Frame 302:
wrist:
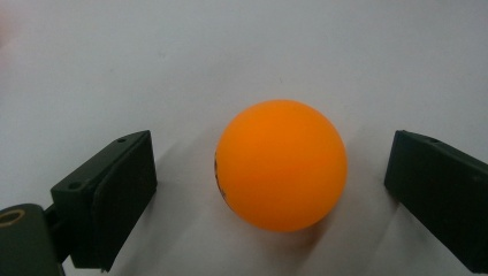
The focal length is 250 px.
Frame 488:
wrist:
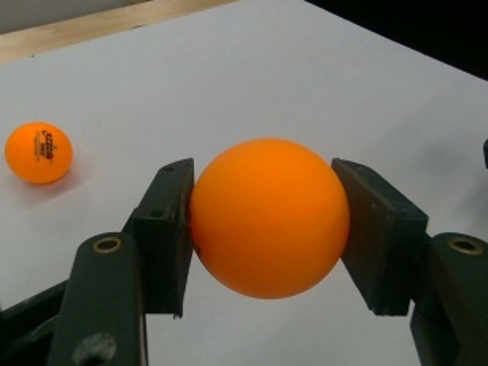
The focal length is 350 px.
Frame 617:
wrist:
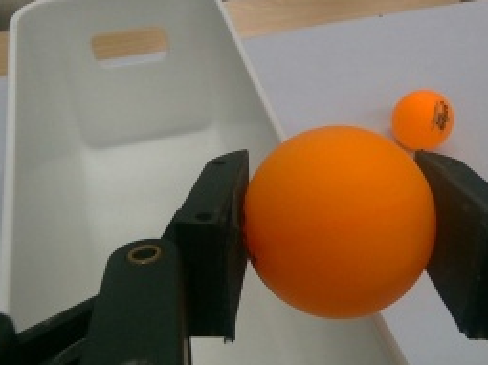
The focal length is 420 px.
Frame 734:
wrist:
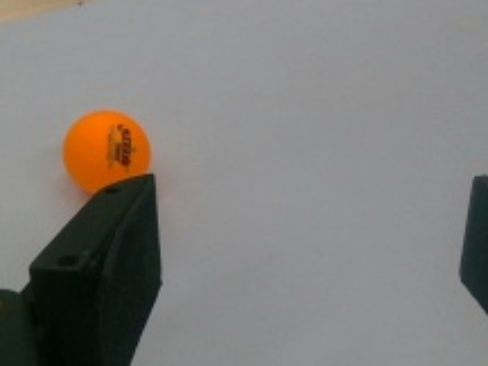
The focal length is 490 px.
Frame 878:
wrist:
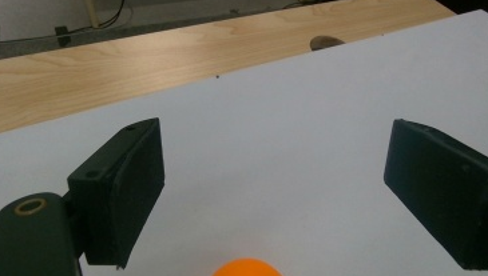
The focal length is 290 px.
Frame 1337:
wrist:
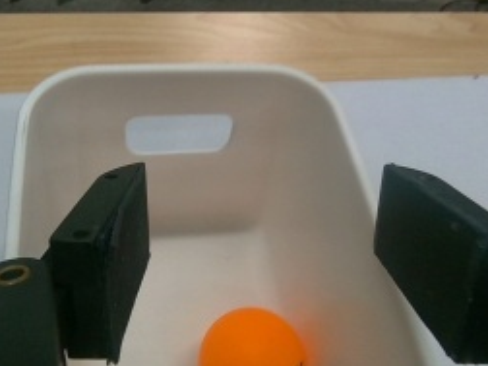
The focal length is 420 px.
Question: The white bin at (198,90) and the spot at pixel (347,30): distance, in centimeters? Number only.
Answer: 25.9

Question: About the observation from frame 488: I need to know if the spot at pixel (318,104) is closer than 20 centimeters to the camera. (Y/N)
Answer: N.

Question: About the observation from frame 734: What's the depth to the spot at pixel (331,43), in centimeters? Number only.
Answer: 35.9

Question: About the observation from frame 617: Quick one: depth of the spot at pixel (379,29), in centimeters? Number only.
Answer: 37.3

